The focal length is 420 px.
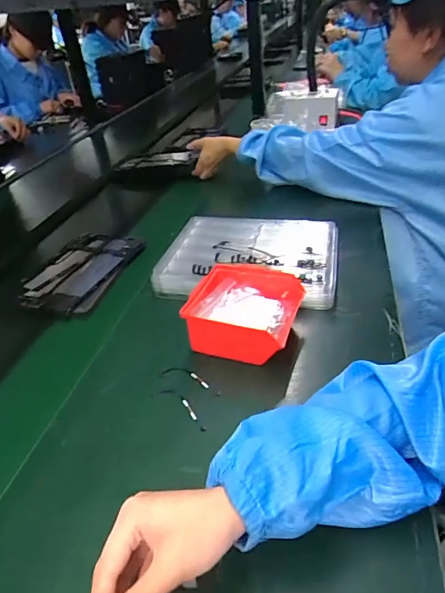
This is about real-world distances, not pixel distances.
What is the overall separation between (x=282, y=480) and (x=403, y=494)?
103 mm

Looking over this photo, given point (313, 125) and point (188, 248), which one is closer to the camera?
point (188, 248)

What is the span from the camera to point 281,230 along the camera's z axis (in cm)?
76.4

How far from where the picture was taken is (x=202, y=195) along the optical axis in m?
1.080

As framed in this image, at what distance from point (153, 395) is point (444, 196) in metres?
0.622

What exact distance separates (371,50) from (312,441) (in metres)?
1.852

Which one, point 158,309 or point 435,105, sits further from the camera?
point 435,105

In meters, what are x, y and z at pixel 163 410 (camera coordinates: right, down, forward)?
(-0.068, 0.132, 0.488)

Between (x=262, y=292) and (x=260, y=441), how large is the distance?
292mm

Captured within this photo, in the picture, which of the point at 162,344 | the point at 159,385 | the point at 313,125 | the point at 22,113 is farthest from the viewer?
the point at 22,113

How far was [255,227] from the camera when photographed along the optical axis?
0.768 metres

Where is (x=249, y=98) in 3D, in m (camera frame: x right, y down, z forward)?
(0.123, -0.903, 1.910)

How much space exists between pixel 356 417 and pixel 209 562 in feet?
0.507

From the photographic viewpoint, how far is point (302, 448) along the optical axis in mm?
319

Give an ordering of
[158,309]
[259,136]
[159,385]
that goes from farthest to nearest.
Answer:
[259,136]
[158,309]
[159,385]

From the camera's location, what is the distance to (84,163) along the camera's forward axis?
1.634 meters

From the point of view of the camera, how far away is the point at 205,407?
47.7cm

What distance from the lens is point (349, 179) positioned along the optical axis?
2.713ft

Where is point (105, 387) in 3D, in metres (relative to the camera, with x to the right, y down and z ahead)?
(-0.144, 0.112, 0.518)

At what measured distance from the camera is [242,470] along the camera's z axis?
0.995 ft

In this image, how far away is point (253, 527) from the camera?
11.42 inches

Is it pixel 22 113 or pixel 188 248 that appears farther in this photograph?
pixel 22 113

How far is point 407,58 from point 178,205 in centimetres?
59.7
